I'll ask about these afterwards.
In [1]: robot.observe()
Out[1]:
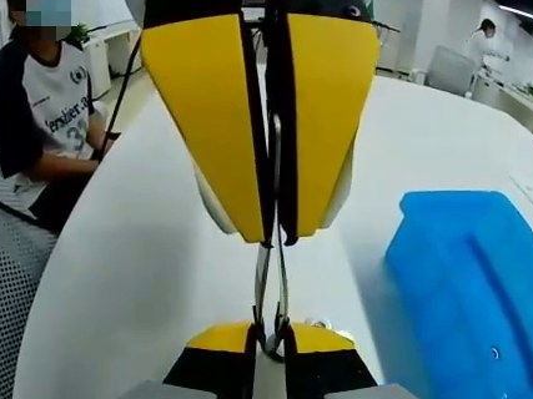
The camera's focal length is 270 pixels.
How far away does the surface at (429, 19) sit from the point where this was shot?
Its depth is about 106in.

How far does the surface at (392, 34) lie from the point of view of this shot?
I'd say 128in.

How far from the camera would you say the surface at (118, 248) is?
The camera is 7in from the surface at (118, 248).

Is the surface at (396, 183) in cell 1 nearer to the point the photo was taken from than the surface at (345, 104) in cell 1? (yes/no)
no

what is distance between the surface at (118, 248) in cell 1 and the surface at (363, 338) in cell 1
~7in

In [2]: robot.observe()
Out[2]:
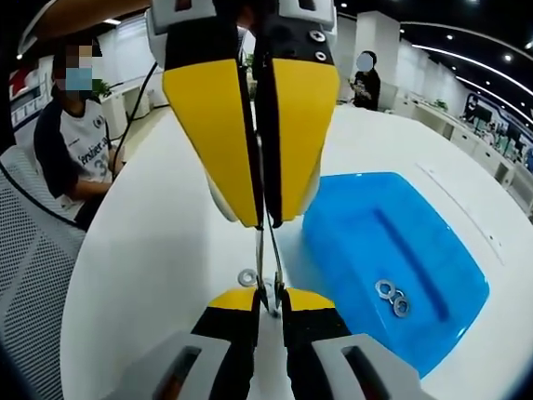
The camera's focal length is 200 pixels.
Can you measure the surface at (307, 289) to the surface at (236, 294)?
~3in

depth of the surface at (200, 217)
It's 8in away.

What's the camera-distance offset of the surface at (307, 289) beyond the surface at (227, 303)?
2in farther.

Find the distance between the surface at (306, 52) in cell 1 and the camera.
About 2in from the camera.

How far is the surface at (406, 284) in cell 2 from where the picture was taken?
Roughly 5in.

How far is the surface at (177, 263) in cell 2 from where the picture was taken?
It's 6in away.

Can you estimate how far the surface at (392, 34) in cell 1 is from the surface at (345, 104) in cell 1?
Just about 181in.

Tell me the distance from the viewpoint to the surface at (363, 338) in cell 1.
I'd estimate 5in.

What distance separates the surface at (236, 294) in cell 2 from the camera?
Roughly 4in.

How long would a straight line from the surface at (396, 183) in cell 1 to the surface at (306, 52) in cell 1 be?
Roughly 9in in a straight line.

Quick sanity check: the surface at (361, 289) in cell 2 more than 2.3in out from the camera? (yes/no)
yes

